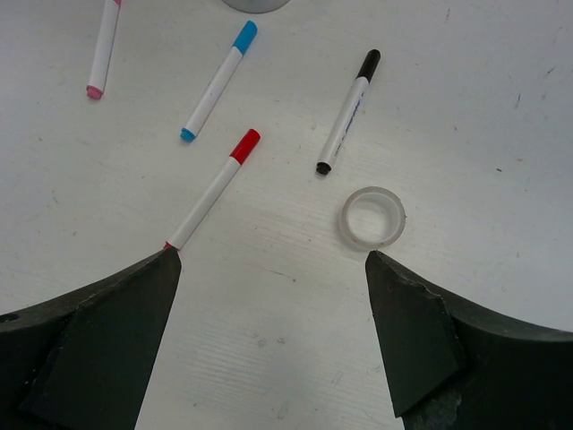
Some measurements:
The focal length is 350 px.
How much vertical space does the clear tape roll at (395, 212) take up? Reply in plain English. Its top is 18 mm up.
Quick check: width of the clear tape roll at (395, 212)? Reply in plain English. 52 mm
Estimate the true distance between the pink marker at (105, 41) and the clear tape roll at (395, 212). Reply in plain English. Just about 293 mm.
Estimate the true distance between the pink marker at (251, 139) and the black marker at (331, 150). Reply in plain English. Roughly 68 mm in a straight line.
